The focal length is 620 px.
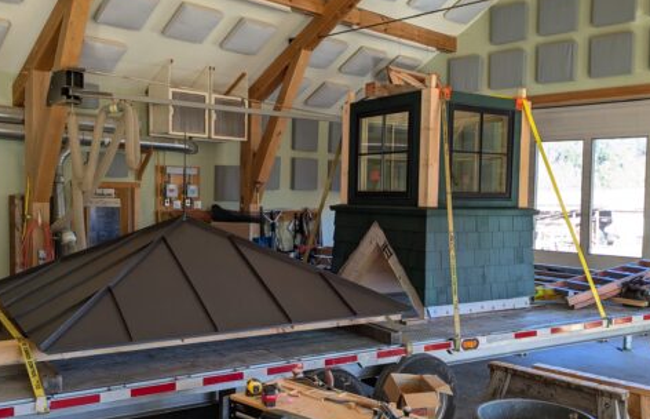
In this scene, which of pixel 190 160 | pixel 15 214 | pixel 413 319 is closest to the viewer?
pixel 413 319

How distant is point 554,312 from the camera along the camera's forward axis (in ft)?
19.0

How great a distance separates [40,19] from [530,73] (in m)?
6.94

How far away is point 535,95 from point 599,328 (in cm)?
504

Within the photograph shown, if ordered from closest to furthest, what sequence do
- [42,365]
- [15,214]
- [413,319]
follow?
[42,365] < [413,319] < [15,214]

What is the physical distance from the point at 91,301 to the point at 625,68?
309 inches

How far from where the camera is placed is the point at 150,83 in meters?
8.28

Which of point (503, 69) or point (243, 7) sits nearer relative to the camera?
point (243, 7)

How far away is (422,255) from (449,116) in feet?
4.23

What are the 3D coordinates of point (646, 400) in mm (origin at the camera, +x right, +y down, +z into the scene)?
(1900, 1128, 3676)

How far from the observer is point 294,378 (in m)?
3.55

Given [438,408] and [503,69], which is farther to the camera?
[503,69]

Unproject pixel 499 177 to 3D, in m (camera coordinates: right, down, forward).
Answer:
(1.70, -0.32, 6.05)

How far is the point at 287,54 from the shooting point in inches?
350

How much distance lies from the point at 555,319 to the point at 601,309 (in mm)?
441

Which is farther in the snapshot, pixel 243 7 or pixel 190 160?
pixel 190 160

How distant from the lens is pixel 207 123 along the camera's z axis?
8.82m

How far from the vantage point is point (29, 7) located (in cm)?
681

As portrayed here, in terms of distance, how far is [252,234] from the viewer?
31.0 ft

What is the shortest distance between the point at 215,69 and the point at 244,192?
202 centimetres

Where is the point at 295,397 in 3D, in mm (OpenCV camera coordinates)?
(-151, 954, 3120)

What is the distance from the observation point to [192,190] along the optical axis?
949cm

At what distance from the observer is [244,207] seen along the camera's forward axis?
9875 millimetres
